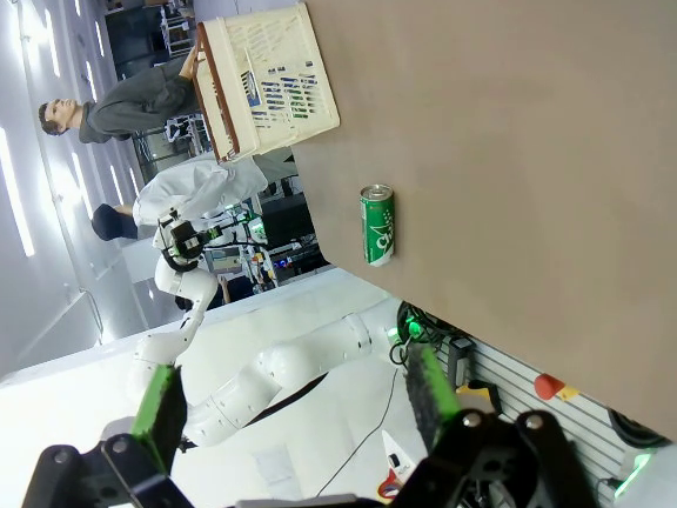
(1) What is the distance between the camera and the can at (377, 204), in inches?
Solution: The camera is 25.5 inches from the can at (377, 204).
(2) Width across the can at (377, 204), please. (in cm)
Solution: Close to 5.0 centimeters.
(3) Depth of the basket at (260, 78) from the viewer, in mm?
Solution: About 707 millimeters.
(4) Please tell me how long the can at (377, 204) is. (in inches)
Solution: It measures roughly 5.4 inches.
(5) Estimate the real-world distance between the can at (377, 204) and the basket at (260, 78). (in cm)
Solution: roughly 30.8 centimeters
